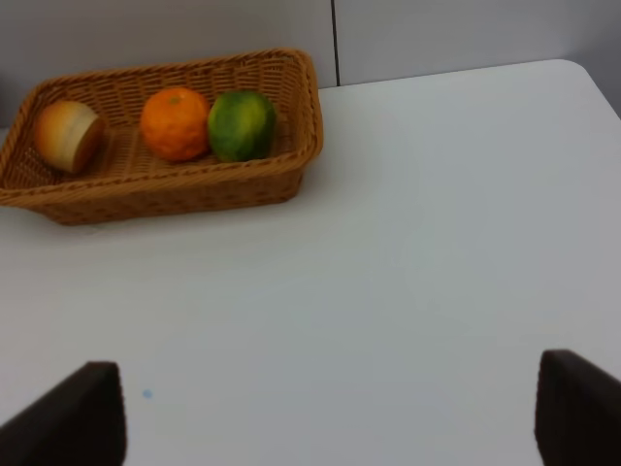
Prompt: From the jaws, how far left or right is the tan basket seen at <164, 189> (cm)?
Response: About 12.8 centimeters left.

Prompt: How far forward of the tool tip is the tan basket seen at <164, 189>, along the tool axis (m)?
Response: 0.383 meters in the pointing direction.

